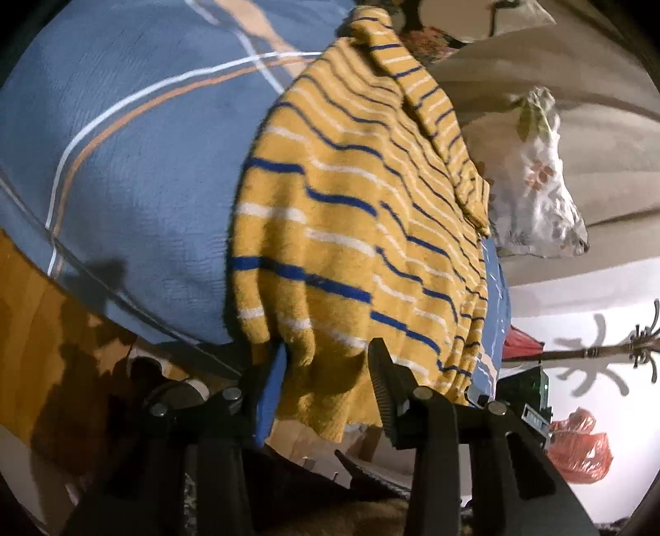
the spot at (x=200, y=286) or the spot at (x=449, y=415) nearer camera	The spot at (x=449, y=415).
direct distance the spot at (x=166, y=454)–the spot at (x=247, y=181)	0.10 m.
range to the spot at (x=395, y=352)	0.14 m.
